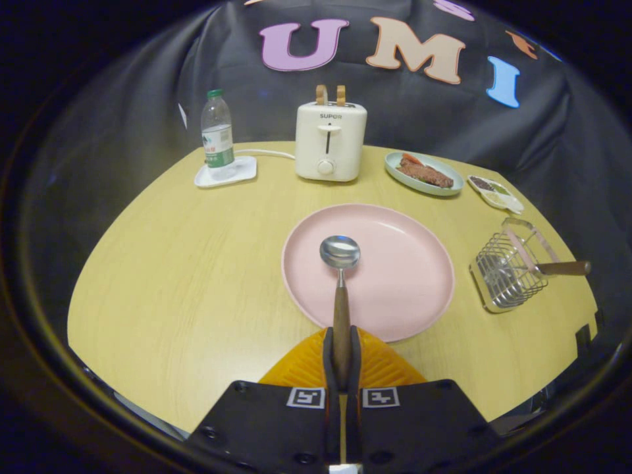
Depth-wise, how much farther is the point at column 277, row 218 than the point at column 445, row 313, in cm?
12.5
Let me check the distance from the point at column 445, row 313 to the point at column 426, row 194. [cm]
30.8
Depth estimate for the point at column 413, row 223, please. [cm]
28.6
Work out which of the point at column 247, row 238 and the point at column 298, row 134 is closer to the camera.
point at column 247, row 238
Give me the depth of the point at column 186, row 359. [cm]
15.6
